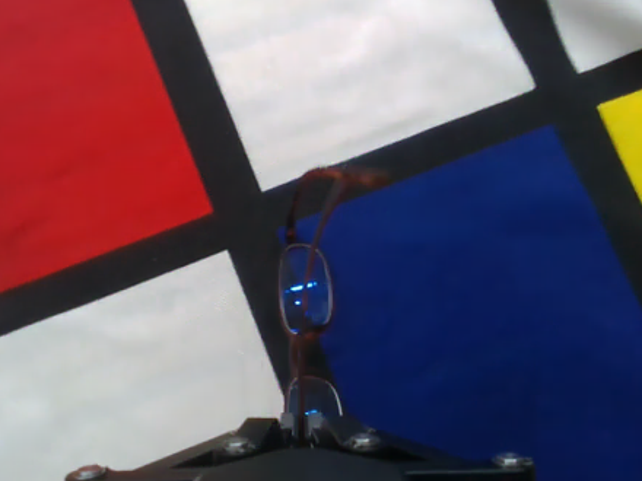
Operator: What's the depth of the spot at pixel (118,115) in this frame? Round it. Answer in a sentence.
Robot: From the lens, the spot at pixel (118,115) is about 34 cm away.
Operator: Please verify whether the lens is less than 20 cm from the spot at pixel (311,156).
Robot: No.
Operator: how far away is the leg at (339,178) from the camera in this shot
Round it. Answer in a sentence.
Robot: The camera is separated from the leg at (339,178) by 34 cm.
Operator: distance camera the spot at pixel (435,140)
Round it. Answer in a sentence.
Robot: The estimated depth of the spot at pixel (435,140) from the camera is 35 cm.
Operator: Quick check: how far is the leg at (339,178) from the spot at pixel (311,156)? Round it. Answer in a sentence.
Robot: The segment joining the leg at (339,178) and the spot at pixel (311,156) has a length of 2 cm.
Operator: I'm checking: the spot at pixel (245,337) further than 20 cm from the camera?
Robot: Yes.
